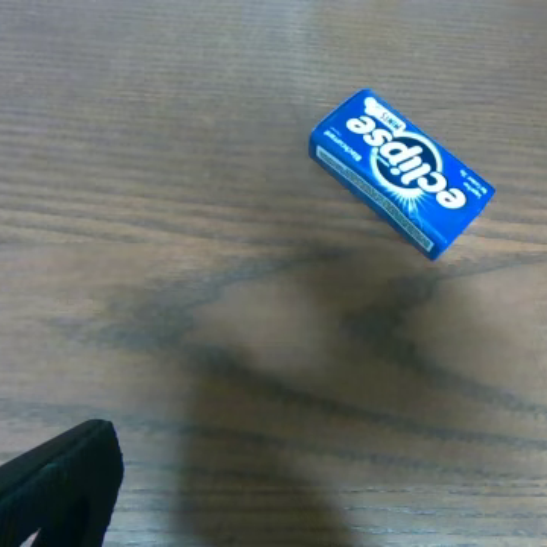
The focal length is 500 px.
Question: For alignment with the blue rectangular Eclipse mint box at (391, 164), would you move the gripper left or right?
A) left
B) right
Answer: B

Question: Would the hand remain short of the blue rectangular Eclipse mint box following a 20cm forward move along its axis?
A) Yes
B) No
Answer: B

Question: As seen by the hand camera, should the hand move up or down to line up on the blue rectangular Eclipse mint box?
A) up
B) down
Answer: A

